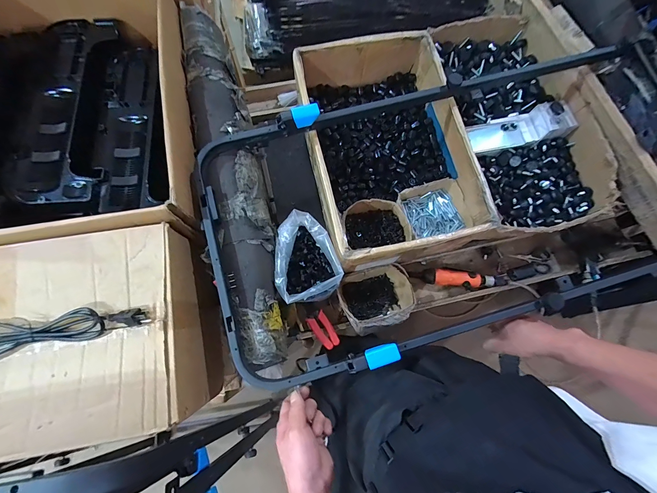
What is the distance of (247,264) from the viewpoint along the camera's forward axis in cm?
59.1

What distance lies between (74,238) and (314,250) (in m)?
0.439

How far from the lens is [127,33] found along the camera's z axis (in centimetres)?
76.2

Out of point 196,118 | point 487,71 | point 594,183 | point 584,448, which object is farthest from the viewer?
point 487,71

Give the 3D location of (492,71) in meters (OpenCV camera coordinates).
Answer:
(0.489, -0.524, 0.914)

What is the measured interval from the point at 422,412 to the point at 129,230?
1.815ft

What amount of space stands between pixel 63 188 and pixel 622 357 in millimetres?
1001

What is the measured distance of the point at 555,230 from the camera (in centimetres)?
67.8

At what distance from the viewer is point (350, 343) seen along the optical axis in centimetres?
75.1

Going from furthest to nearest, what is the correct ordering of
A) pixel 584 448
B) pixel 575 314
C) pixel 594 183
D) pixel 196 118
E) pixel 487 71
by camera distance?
1. pixel 575 314
2. pixel 487 71
3. pixel 594 183
4. pixel 196 118
5. pixel 584 448

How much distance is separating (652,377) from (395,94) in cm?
80.8

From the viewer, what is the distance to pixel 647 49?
764 mm

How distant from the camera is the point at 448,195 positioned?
2.612 ft

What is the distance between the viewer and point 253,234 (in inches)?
24.25

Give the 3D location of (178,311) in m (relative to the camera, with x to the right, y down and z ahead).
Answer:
(-0.260, 0.113, 0.532)

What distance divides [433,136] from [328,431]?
73.7 cm

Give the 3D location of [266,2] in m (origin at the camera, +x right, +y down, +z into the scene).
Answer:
(-0.256, -1.005, 1.259)

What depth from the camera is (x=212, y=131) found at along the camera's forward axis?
64.6 centimetres

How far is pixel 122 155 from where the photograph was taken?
68.7 cm

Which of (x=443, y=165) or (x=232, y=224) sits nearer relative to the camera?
(x=232, y=224)

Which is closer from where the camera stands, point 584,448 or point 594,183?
point 584,448

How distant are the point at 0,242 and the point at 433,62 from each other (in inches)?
37.62
